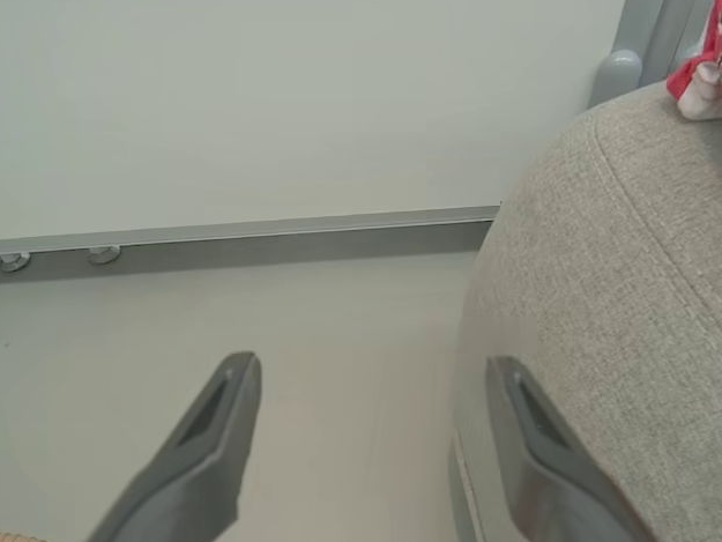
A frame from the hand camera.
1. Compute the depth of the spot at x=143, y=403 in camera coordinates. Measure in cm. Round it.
around 54 centimeters
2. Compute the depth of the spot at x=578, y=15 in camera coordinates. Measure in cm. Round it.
around 49 centimeters
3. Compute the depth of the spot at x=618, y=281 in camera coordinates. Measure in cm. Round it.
around 20 centimeters
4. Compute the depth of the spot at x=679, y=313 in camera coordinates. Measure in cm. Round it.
around 18 centimeters
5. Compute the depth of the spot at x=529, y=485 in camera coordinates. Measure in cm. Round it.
around 8 centimeters
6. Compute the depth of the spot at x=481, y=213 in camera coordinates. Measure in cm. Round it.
around 63 centimeters
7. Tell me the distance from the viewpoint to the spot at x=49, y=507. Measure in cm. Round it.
around 46 centimeters
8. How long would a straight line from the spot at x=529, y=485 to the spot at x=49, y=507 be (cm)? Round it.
around 51 centimeters
